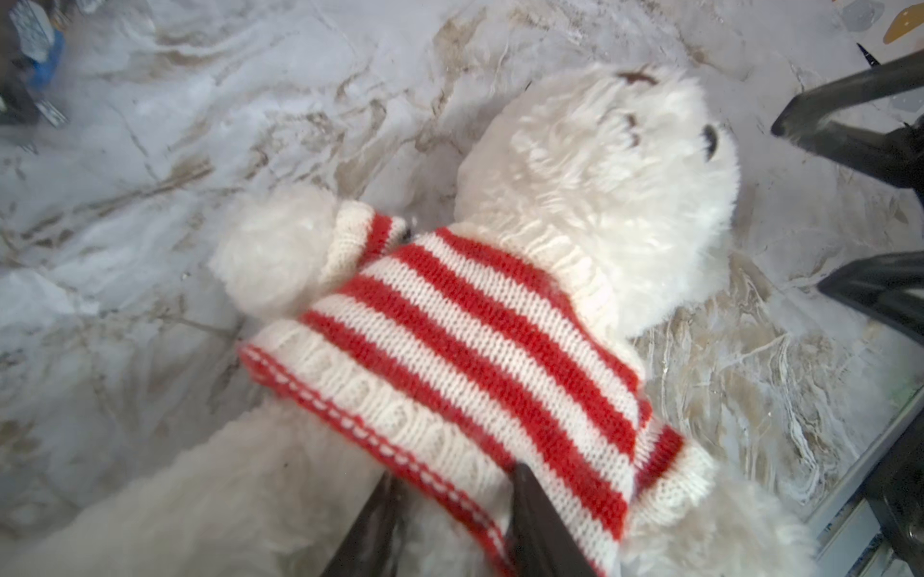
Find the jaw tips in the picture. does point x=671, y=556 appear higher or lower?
lower
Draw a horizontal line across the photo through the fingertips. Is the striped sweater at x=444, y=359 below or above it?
above
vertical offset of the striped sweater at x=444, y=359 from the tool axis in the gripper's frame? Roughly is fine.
up by 3 cm
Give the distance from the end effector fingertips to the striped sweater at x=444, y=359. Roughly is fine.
4 cm
